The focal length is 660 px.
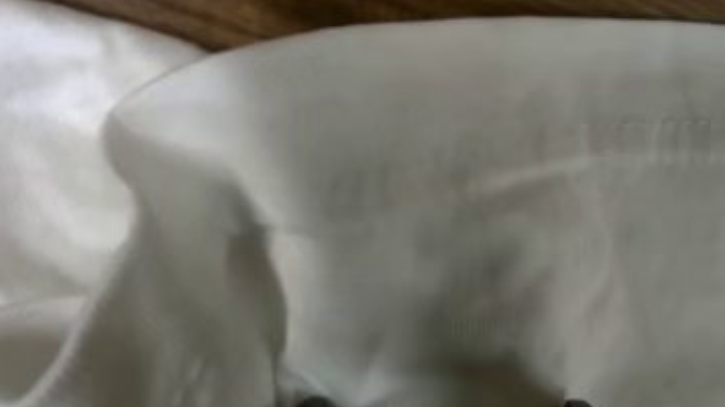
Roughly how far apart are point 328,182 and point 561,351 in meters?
0.046

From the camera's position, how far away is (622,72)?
97 millimetres

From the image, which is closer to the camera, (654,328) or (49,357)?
(49,357)

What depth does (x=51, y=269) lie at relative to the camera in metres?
0.087

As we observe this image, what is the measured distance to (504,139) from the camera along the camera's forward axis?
9.5 centimetres

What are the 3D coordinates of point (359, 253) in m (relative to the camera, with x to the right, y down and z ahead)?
(0.000, 0.007, 0.092)

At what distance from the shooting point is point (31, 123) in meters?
0.083

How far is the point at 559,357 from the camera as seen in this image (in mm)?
102

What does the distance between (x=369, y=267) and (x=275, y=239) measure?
0.044 ft

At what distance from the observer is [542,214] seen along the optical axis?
9.8cm

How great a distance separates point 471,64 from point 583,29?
0.73 inches

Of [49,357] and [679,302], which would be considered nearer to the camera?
[49,357]

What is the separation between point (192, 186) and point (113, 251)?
12 mm

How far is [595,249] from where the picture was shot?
0.101 metres

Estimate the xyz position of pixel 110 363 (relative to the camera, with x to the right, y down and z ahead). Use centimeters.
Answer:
(-3.0, 1.9, 8.4)

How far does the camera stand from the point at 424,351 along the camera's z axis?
97mm

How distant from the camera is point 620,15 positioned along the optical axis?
9.6cm

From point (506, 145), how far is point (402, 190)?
17mm

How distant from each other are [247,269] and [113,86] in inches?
1.10

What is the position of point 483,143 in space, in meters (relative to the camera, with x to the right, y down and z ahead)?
(0.018, -0.009, 0.094)
